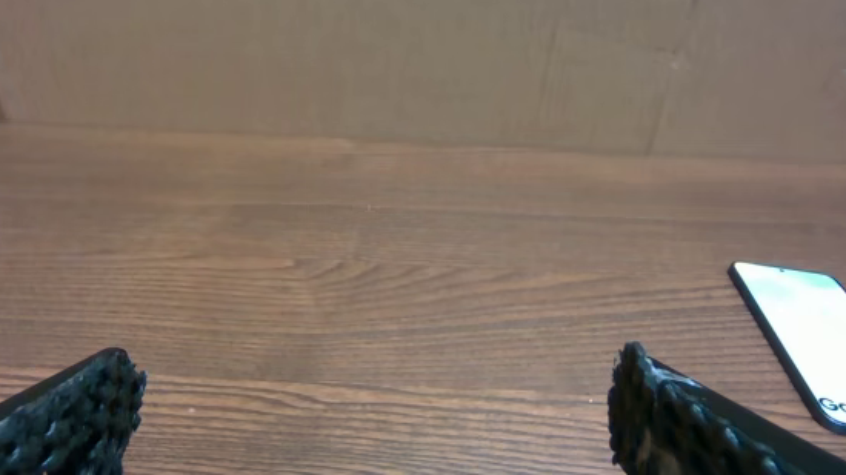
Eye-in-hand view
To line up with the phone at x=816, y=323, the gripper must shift right.
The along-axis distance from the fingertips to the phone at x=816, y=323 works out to 206 millimeters.
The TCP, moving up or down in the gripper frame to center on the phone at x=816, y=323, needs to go 162 millimeters down.
